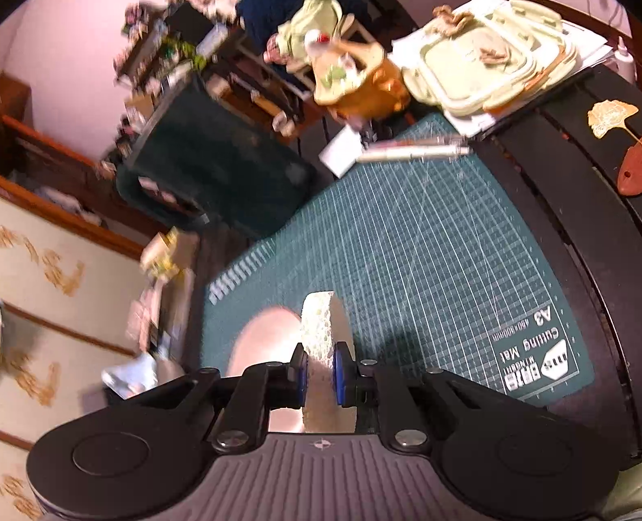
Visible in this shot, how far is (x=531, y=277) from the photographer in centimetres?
16.4

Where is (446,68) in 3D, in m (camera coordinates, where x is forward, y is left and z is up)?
(0.265, -0.137, 0.216)

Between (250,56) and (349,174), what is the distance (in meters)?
1.653

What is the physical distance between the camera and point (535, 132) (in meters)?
0.195

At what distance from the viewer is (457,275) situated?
0.206 metres

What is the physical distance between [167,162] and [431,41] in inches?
14.25

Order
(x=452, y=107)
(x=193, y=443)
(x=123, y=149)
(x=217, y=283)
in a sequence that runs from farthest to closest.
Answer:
(x=123, y=149), (x=217, y=283), (x=452, y=107), (x=193, y=443)

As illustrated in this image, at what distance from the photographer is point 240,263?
1.478ft

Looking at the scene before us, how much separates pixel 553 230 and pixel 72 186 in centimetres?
303.7

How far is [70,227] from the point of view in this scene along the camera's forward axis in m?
1.424

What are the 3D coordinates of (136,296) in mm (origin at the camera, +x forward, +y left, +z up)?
(1645, 1167, -208)

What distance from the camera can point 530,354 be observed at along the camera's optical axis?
146mm

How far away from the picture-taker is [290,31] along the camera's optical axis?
2.777 ft

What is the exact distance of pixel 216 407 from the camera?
0.074m

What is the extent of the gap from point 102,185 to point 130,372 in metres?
2.369

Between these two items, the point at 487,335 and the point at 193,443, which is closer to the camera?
the point at 193,443

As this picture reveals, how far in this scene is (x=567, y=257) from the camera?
0.493 feet

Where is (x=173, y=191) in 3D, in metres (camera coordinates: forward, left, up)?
(0.351, 0.190, 0.092)

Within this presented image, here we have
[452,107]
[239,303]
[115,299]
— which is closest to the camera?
[452,107]

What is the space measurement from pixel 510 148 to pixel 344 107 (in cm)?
19.3

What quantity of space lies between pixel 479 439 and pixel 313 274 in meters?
0.276

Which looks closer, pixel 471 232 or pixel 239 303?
pixel 471 232

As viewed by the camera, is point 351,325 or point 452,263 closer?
point 452,263
